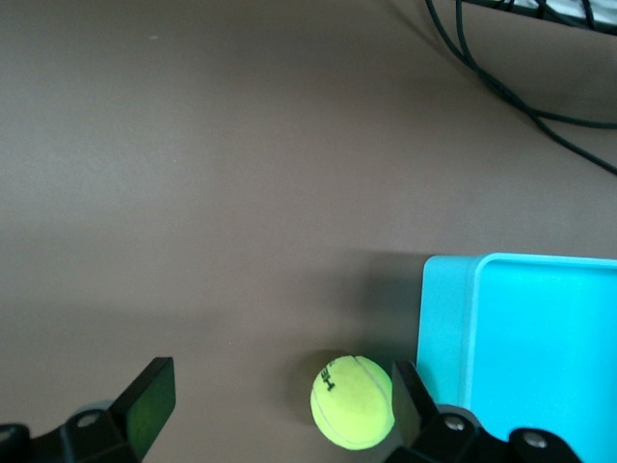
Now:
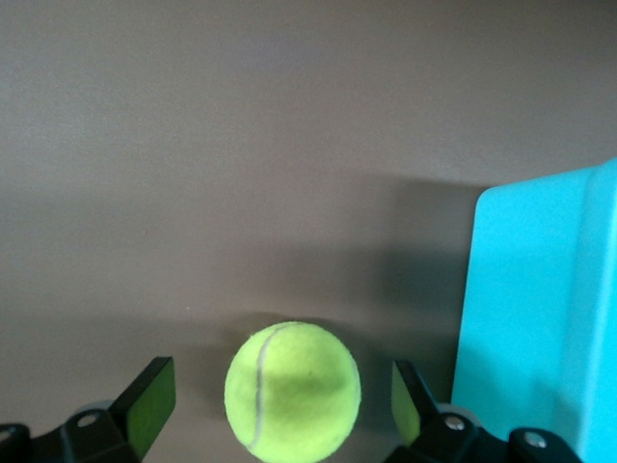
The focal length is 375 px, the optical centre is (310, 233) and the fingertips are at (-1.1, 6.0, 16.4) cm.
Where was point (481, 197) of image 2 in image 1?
[426, 263]
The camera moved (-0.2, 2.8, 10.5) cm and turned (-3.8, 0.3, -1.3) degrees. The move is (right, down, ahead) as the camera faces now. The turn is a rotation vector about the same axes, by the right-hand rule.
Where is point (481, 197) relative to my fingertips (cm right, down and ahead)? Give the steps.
Same point in image 1: (426, 263)
Lens distortion: small
With the camera's turn undone = (426, 263) rotated by (3.8, -0.3, 1.3) degrees = (423, 241)
Disparity in x = 423 − 481 = -58 px
Pixels from centre = 423 − 310 = 113 px
Depth = (focal length × move right − pixels from centre × move ahead) / disparity = (375 × (-0.2) − 113 × 10.5) / (-58) = (-75 − 1186.5) / (-58) = -1261.5 / (-58) = 21.8 cm
Right of the camera = (x − centre x) × depth / focal length = (481 − 310) × 21.8 / 375 = 9.9 cm
Down from the camera = (y − centre y) × depth / focal length = (197 − 233) × 21.8 / 375 = -2.1 cm
Offset = (right, down, depth) − fingertips = (9.9, -2.1, 21.8) − (-1.1, 6.0, 16.4) = (11.0, -8.1, 5.4) cm
Would closing now pinch that exact spot? no
